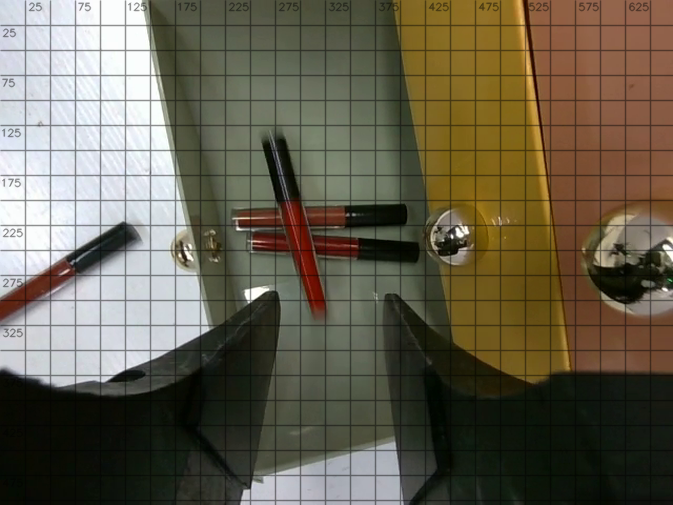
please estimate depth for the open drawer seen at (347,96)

227 mm

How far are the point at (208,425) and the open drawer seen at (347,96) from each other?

193 mm

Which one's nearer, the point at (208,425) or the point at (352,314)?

the point at (208,425)

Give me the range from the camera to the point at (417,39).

156 mm

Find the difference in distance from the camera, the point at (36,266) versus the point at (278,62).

45 mm

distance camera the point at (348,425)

208 mm

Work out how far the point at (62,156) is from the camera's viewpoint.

240 mm

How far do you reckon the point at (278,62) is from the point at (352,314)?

149 mm

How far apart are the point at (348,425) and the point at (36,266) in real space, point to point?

207 mm

